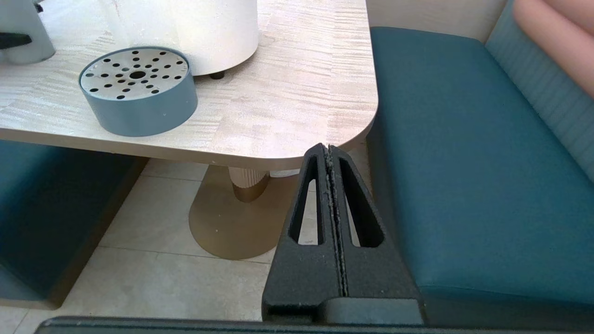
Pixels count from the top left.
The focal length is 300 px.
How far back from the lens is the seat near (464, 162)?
About 79.1cm.
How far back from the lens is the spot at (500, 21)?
About 137.5cm.
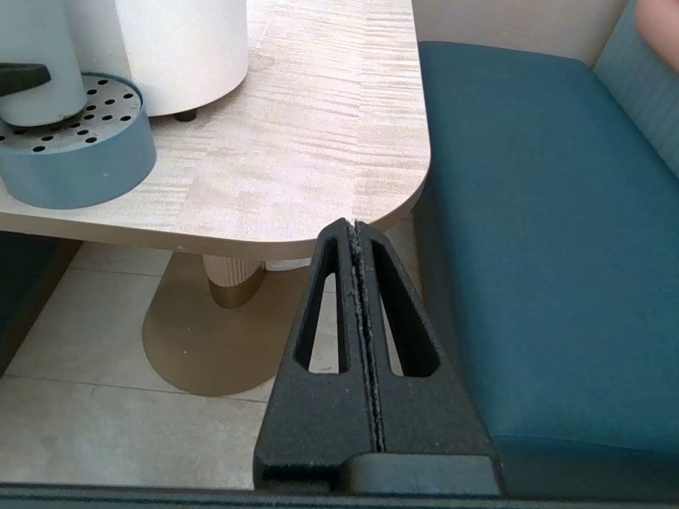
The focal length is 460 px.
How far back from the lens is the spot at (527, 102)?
About 118.5cm.
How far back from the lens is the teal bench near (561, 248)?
About 81.9cm.
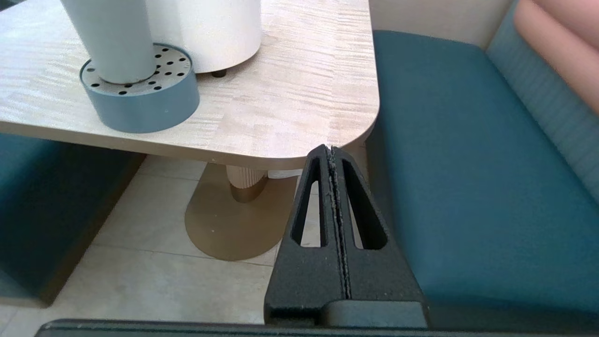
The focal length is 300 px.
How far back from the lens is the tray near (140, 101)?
About 30.7cm.
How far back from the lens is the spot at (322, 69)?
About 47.2cm.
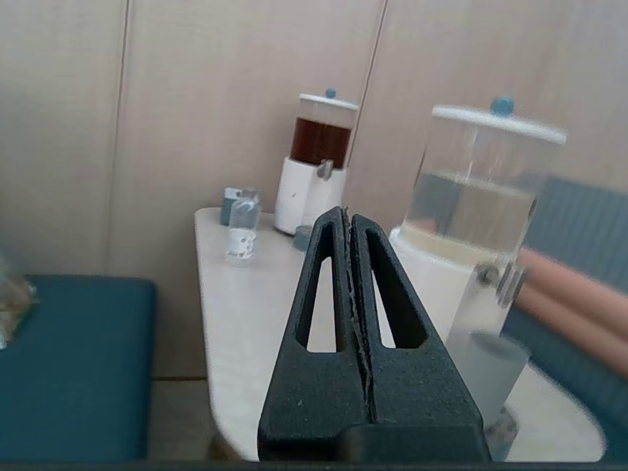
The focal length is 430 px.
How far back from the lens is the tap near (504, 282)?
About 58.5cm.
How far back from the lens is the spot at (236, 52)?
About 143.6cm.
